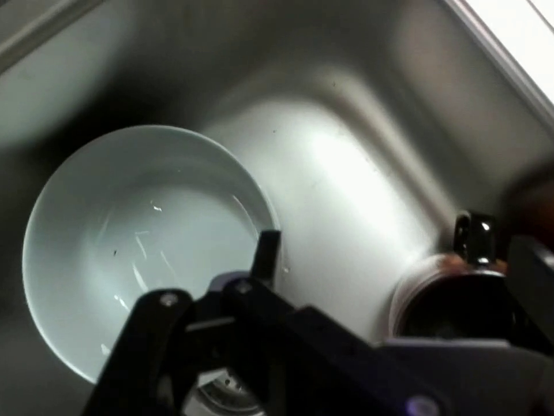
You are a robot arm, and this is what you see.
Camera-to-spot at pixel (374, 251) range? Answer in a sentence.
The spot at pixel (374, 251) sits 0.333 m from the camera.
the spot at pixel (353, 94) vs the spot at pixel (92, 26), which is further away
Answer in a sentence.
Comparing the spot at pixel (353, 94) with the spot at pixel (92, 26), the object at greater depth is the spot at pixel (353, 94).
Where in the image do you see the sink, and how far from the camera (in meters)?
(350, 167), 0.340 m
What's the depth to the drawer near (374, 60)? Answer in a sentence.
No drawer in view, so I can't say.
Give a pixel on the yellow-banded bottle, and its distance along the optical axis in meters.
This photo doesn't show any yellow-banded bottle.
